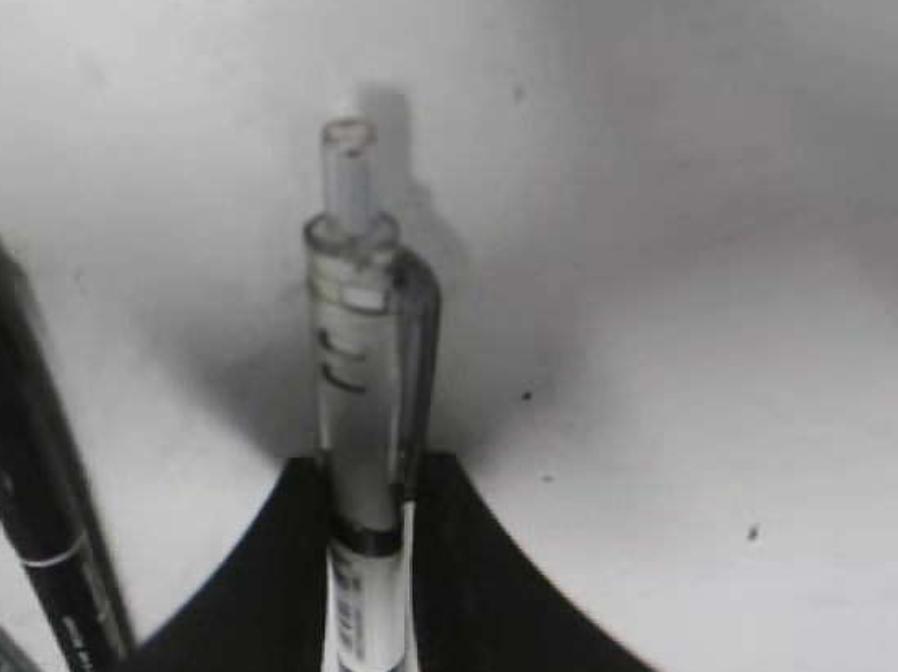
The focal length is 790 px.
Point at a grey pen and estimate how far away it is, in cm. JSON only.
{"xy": [372, 291], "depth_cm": 9.3}
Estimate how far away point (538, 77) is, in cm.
8.6
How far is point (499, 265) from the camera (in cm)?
10.0
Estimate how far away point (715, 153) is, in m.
0.09
